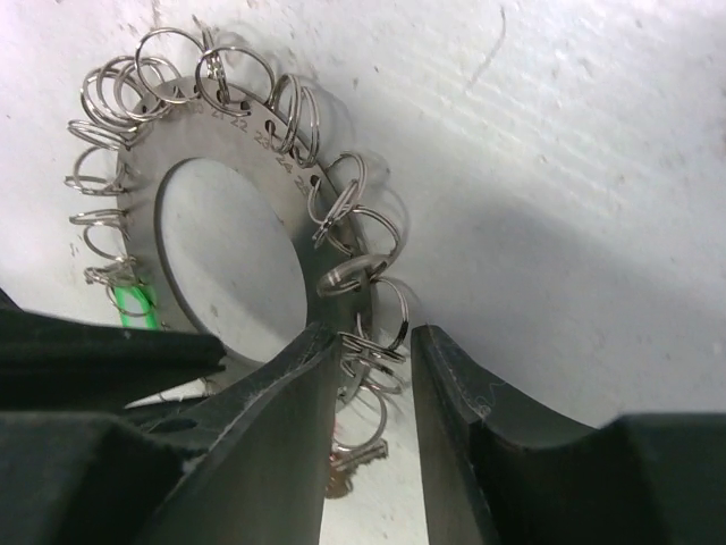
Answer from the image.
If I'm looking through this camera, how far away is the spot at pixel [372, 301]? Approximately 158 millimeters.
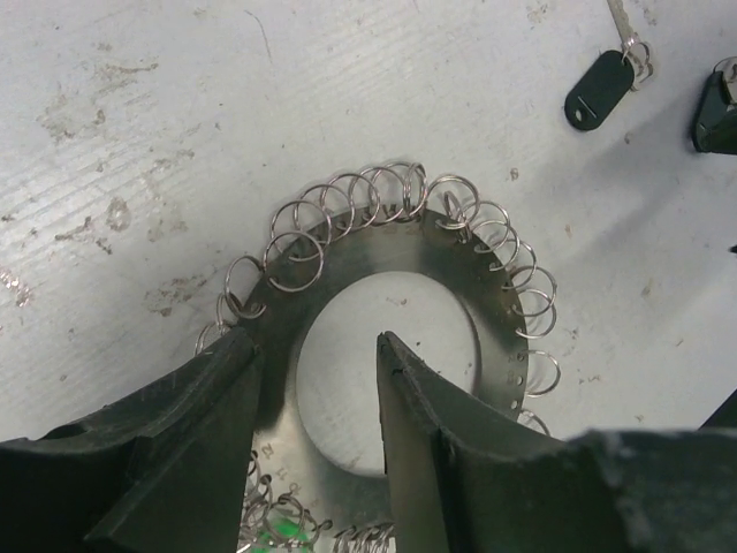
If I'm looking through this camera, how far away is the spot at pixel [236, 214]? Approximately 179 millimeters.
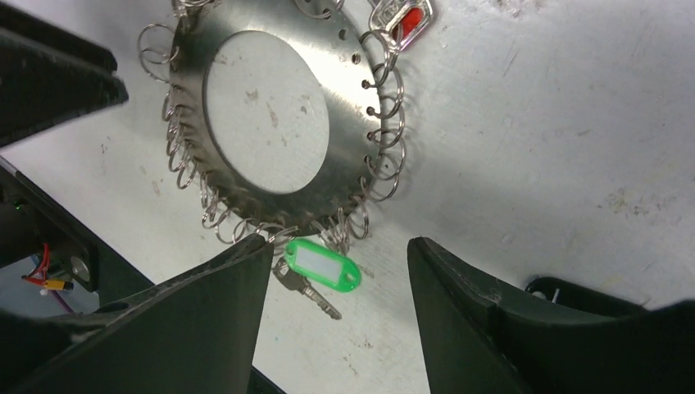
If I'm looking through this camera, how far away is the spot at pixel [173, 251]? Approximately 287 millimeters.
